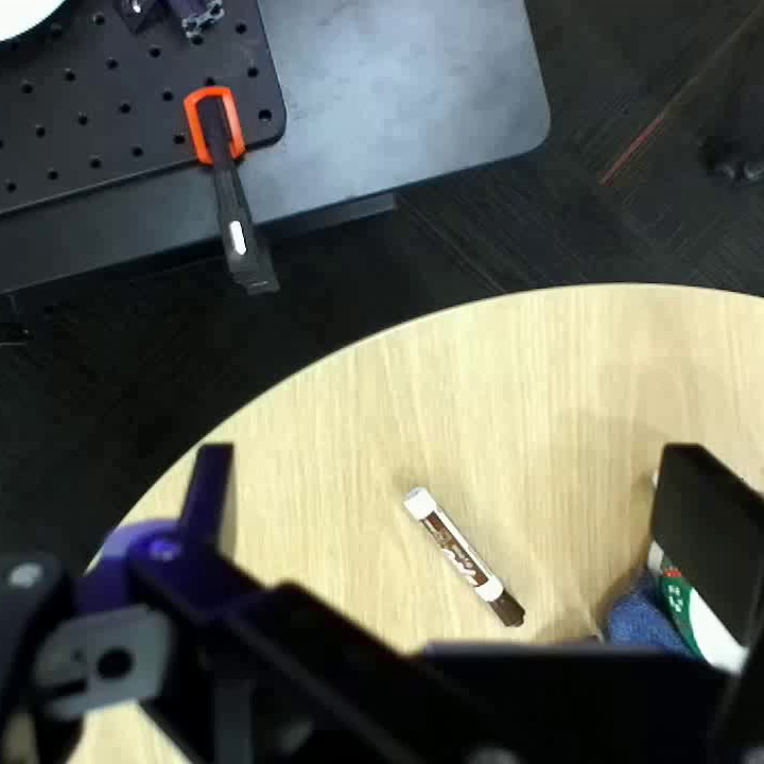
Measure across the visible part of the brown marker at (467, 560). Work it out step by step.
Actual size ≈ 12.5 cm
Edges: (410, 492), (520, 624)
Size in the image = √((520 - 410)² + (624 - 492)²) = 172 px
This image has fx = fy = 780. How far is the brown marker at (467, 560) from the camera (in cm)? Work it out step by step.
Depth = focal length · actual size / size in the image = 780 · 12.5 / 172 = 56.7 cm
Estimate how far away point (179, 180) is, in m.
0.511
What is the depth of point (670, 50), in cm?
127.8
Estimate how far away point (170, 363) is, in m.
1.272
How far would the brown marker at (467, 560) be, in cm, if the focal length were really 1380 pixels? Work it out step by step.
Depth = focal length · actual size / size in the image = 1380 · 12.5 / 172 = 100.3 cm
